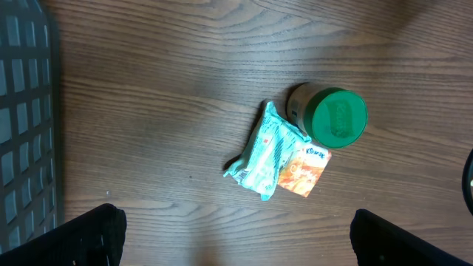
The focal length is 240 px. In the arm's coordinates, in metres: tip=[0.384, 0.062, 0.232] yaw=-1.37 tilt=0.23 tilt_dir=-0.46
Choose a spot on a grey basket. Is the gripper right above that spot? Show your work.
Grey basket: pixel (32, 213)
Spot straight below the gripper: (211, 110)
Gap right in the picture ≈ -0.181 m
Gap up in the picture ≈ -0.083 m
Picture right, in the arm's axes = (cos(yaw), sin(yaw)) = (cos(-1.37), sin(-1.37)) = (0.199, -0.980)
Picture up, in the arm's axes = (-sin(yaw), cos(yaw)) = (0.980, 0.199)
Move = gap right × picture right + gap up × picture up = -0.181 × (0.199, -0.980) + (-0.083) × (0.980, 0.199) = (-0.117, 0.161) m
Goal = tip + move = (0.384, 0.062) + (-0.117, 0.161) = (0.267, 0.223) m
Length of the move = √((-0.117)² + 0.161²) = 0.199 m
Lined up (within 0.02 m)? 0.199 ≥ 0.02, so no
